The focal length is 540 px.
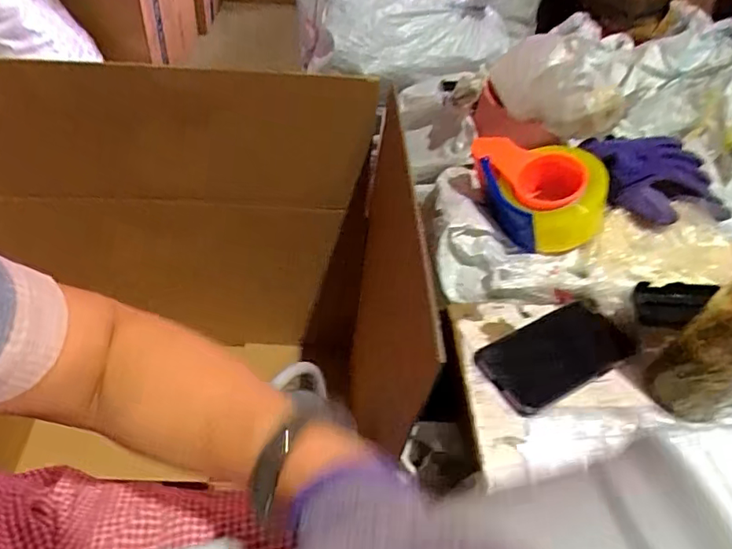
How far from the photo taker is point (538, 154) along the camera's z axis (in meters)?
0.654

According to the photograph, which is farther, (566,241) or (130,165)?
(130,165)

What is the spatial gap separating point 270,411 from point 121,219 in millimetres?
818

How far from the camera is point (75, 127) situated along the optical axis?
848 millimetres

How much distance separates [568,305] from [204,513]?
43.9 centimetres

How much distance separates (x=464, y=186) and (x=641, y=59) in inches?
19.85

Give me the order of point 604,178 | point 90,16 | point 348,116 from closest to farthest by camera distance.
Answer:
point 604,178
point 348,116
point 90,16

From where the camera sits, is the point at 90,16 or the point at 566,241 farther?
the point at 90,16

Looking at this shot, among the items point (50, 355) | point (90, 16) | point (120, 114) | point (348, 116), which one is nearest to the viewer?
point (50, 355)

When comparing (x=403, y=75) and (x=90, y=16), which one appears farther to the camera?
(x=90, y=16)

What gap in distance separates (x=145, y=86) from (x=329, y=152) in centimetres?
51.9

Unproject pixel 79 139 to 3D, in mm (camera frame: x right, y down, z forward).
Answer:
(-476, -224, 863)

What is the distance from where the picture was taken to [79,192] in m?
0.937

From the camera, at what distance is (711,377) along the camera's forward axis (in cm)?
51.2

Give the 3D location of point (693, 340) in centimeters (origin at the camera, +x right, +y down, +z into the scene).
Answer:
(30.2, 6.1, 51.8)

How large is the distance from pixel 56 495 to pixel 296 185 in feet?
3.367

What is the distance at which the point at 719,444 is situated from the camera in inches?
20.64

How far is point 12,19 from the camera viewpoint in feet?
4.387

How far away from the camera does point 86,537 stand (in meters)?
0.416

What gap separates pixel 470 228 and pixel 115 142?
599mm

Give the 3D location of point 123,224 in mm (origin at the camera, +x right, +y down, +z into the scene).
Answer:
(-460, -95, 988)

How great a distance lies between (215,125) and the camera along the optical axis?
80.2 centimetres

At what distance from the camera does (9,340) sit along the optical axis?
26.3 cm
